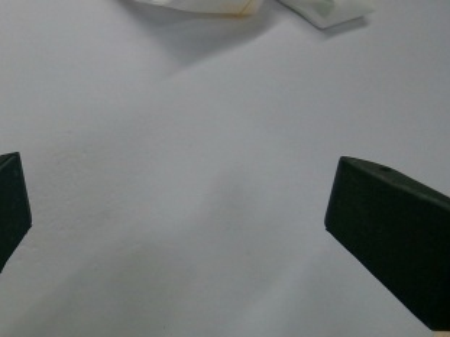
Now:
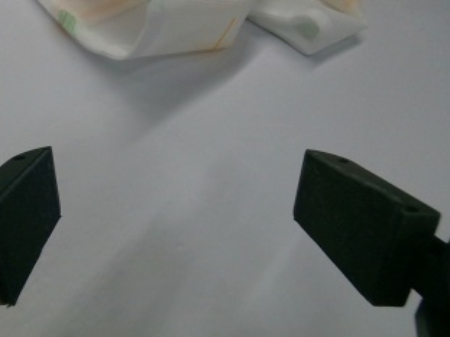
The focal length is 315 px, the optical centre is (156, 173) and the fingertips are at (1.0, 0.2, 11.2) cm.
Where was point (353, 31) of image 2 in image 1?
[362, 12]
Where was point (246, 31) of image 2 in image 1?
[268, 4]
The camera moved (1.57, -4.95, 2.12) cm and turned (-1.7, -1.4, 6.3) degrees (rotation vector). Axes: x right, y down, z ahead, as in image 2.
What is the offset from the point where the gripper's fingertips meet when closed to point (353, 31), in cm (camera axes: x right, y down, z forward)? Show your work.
Same point in image 1: (362, 12)
Lens distortion: small
With the camera's turn undone = (362, 12) rotated by (1.7, 1.4, -6.3) degrees = (357, -26)
Parallax in y = -26 - 31 = -57 px
Pixels from centre = -26 - 173 = -199 px
Depth = (focal length · move down - pixels from centre · move ahead) / parallax = (315 · (-4.95) - (-199) · 2.12) / (-57) = (-1559.25 - (-421.88)) / (-57) = -1137.37 / (-57) = 20.0 cm
Right of the camera ≈ 12.7 cm
Down from the camera ≈ -9.2 cm
Offset = (right, down, depth) - fingertips = (12.7, -9.2, 20.0) - (1.0, 0.2, 11.2) = (11.7, -9.4, 8.8) cm
Between the fingers? no
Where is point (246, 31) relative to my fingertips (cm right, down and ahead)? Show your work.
Same point in image 1: (268, 4)
Lens distortion: small
With the camera's turn undone = (268, 4) rotated by (1.7, 1.4, -6.3) degrees = (258, -22)
Parallax in y = -22 - 31 = -53 px
Pixels from centre = -22 - 173 = -195 px
Depth = (focal length · move down - pixels from centre · move ahead) / parallax = (315 · (-4.95) - (-195) · 2.12) / (-53) = (-1559.25 - (-413.4)) / (-53) = -1145.85 / (-53) = 21.6 cm
Right of the camera ≈ 6.3 cm
Down from the camera ≈ -9.9 cm
Offset = (right, down, depth) - fingertips = (6.3, -9.9, 21.6) - (1.0, 0.2, 11.2) = (5.3, -10.1, 10.4) cm
Between the fingers? no
